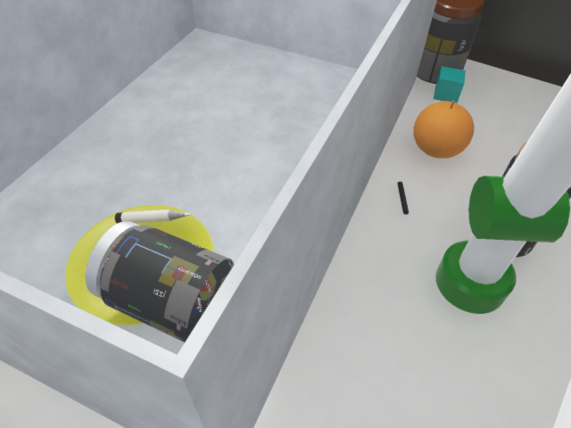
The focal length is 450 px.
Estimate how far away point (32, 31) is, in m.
0.508
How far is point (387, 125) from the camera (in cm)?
55.6
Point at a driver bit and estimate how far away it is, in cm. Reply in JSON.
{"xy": [402, 198], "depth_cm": 53.8}
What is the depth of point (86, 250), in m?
0.469
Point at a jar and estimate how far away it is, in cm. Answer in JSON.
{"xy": [155, 276], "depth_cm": 35.7}
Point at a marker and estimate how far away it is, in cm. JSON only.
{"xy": [149, 216], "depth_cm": 47.3}
